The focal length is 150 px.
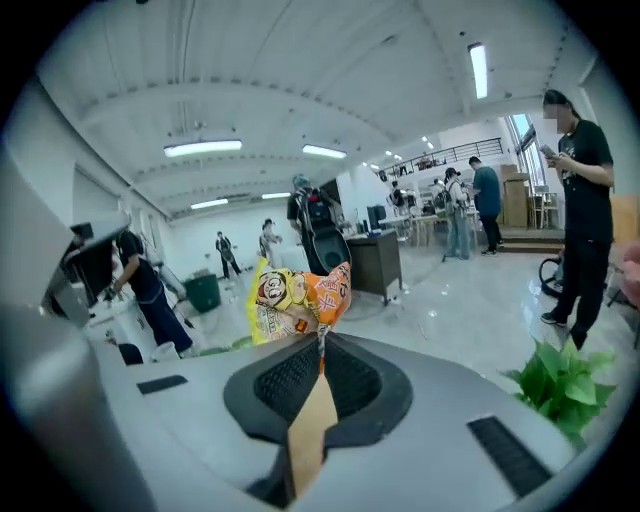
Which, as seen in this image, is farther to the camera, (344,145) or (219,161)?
(344,145)

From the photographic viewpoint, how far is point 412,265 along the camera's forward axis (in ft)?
8.13

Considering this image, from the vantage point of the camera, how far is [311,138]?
9.112ft

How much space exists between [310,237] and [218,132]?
2487 mm

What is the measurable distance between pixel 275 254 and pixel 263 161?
233.6cm

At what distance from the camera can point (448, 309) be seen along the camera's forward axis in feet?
3.84

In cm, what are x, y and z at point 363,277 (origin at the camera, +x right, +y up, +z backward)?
(46.2, -21.7, -166.2)

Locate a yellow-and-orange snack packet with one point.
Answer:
(297, 297)

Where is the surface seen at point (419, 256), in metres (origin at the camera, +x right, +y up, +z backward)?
(2.008, 0.036, -2.825)

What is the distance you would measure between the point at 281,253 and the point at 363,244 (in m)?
2.74

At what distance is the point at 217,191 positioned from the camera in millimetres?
3978

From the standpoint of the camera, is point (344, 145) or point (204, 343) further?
point (344, 145)

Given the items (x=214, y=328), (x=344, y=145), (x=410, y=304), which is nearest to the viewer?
(x=410, y=304)

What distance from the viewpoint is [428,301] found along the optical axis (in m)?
1.41

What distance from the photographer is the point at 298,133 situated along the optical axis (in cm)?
250.2

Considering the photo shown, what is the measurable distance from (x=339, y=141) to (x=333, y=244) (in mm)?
3172

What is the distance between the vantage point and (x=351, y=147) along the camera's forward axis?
11.424 ft

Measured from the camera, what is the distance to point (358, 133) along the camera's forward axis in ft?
9.21
